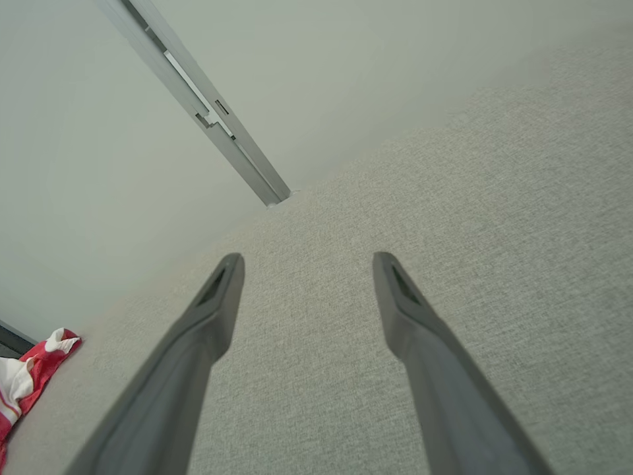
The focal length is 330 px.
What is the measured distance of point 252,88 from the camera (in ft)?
2.166

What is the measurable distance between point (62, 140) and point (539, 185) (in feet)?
2.892

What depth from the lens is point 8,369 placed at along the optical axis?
0.457 m

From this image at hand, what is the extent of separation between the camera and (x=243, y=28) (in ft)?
1.961

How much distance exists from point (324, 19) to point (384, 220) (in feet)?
1.636

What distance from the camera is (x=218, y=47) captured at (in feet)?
2.012

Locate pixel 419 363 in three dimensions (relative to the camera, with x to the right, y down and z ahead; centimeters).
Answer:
(2.3, 2.9, 7.5)

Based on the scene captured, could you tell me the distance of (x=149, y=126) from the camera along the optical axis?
2.262ft

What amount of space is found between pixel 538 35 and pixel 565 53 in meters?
0.387

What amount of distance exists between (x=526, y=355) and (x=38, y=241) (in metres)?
1.099

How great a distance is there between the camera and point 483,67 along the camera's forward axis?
67.5 centimetres

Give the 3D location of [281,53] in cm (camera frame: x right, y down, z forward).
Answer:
(-6.8, -36.2, 62.8)

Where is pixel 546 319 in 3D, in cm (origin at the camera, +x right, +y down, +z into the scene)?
(12.1, 4.3, 17.5)

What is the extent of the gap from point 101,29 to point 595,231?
793 mm

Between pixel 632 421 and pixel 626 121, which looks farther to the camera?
pixel 626 121

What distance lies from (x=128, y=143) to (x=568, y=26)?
937mm

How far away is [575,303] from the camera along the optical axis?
17.4cm

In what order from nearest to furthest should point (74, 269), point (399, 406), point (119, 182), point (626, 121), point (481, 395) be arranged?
point (481, 395) → point (399, 406) → point (626, 121) → point (119, 182) → point (74, 269)

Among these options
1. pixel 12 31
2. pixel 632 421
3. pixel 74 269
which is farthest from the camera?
pixel 74 269

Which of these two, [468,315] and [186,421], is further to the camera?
[468,315]

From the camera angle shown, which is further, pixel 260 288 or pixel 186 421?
pixel 260 288

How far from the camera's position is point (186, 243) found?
0.873 m

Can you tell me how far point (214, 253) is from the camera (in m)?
0.464
